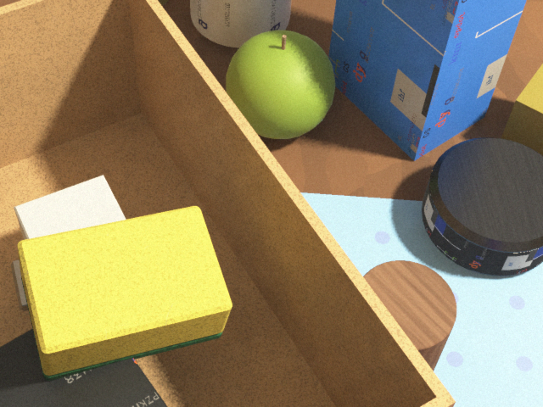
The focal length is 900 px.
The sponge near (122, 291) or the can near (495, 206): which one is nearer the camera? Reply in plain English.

The sponge is in front.

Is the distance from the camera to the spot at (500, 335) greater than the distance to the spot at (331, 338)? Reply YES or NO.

YES

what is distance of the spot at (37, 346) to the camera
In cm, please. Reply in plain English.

It's 41.2 cm away.

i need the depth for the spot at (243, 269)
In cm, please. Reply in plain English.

Roughly 53.1 cm from the viewpoint.

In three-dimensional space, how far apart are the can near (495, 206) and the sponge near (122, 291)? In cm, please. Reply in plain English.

I get 23.5 cm.

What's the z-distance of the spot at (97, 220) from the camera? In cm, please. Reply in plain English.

Looks like 48.5 cm.

